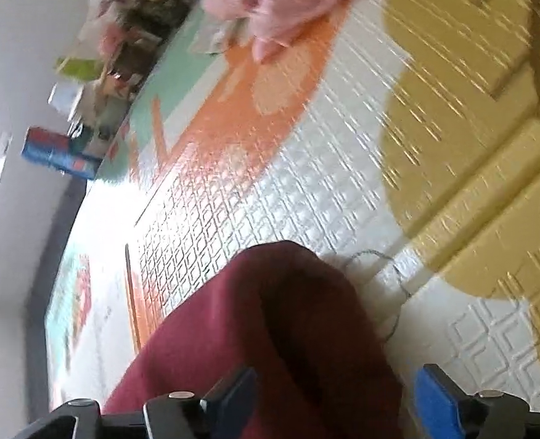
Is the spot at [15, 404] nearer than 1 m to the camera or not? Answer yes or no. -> No.
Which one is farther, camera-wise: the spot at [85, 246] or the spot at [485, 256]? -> Probably the spot at [85, 246].
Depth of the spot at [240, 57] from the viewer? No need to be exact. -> The camera is 0.45 m from the spot at [240, 57].
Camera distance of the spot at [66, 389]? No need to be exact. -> 0.65 m, roughly.
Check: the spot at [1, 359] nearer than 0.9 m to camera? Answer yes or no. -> No.
